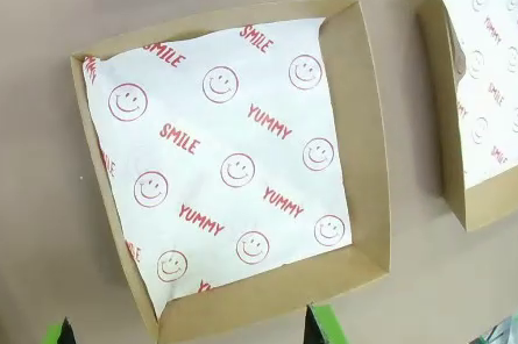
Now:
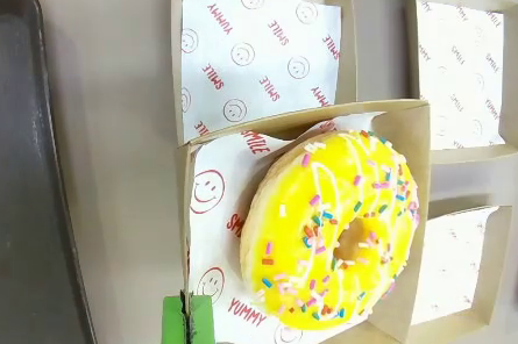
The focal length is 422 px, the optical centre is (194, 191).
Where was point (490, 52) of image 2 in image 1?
out of view
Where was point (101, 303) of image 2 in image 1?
out of view
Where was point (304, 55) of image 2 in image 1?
out of view
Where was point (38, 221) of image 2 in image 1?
out of view
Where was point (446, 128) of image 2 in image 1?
out of view
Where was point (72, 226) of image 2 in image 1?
out of view
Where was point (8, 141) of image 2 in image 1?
out of view
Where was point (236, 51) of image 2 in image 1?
out of view
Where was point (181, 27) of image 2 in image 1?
out of view
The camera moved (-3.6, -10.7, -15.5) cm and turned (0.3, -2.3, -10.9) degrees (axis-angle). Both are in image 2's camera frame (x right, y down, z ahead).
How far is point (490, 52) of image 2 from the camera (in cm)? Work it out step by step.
Match in image 1: out of view, so can't triangulate
Depth by eye ~ 31.4 cm
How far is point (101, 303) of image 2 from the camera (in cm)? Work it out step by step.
Match in image 1: out of view, so can't triangulate
Depth by eye ~ 35.6 cm
